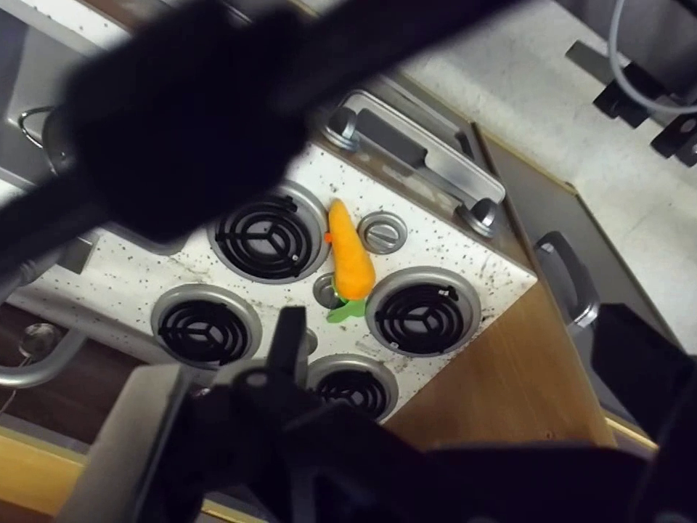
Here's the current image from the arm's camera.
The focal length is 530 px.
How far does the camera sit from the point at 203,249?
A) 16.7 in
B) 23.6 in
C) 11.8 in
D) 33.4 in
B
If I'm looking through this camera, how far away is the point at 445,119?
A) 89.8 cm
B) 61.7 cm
A
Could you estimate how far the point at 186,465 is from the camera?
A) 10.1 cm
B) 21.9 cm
A
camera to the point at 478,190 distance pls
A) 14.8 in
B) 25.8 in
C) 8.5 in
B
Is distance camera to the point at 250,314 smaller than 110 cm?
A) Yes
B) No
A
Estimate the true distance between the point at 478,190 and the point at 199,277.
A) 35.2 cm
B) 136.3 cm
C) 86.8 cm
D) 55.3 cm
A
